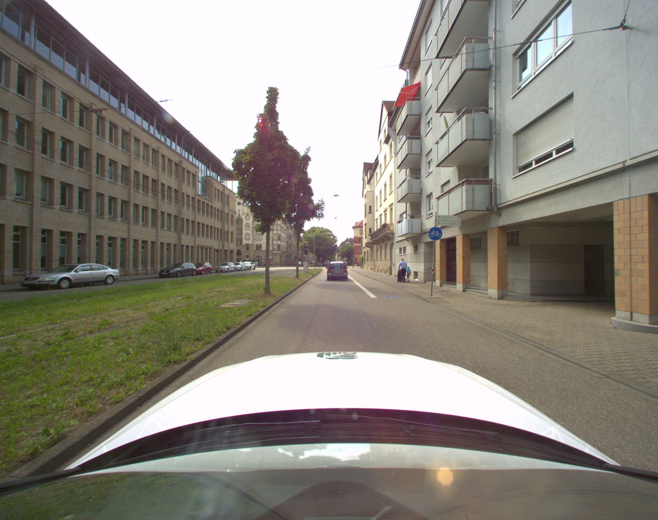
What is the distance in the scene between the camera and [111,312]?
687cm

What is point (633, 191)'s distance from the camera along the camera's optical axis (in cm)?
525

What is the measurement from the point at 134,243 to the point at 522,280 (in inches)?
1242

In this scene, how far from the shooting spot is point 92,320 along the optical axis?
20.1 feet

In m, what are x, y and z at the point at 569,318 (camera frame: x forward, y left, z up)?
(6.22, -5.94, -1.48)

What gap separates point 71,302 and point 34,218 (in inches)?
534

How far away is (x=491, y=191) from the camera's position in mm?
9821

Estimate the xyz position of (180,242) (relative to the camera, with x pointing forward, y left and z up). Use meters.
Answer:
(31.49, 19.60, 1.97)

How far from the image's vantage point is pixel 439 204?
12.3m

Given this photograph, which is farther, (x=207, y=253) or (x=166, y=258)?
(x=207, y=253)

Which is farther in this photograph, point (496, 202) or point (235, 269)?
point (235, 269)

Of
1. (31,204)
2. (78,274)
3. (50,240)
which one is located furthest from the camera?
(50,240)

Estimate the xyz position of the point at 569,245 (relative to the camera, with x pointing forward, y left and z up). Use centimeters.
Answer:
(959, -919, 51)

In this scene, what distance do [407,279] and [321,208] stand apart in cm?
851

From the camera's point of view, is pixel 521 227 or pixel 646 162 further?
pixel 521 227

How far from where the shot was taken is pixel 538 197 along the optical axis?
7624mm

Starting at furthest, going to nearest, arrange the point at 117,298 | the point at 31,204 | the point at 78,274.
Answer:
the point at 31,204
the point at 78,274
the point at 117,298

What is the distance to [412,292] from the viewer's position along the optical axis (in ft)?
40.3

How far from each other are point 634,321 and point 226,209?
4903 centimetres

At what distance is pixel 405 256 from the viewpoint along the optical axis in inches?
854

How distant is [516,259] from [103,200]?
29902 mm

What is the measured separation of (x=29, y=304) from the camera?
8.25 metres

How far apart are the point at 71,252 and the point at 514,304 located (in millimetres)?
27975
